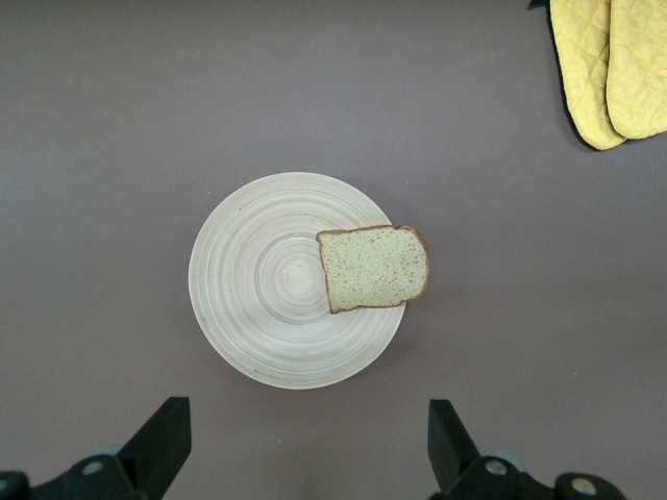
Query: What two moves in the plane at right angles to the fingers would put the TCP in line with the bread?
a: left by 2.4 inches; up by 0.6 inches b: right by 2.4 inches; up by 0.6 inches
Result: b: right by 2.4 inches; up by 0.6 inches
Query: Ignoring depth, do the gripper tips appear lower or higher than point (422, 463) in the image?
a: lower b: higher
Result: b: higher
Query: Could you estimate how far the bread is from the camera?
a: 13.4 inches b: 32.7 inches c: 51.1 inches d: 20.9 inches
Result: d: 20.9 inches
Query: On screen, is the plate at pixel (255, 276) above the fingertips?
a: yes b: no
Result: a: yes
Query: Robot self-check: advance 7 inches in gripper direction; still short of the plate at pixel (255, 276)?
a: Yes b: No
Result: a: Yes
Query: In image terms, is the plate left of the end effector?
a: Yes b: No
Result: a: Yes
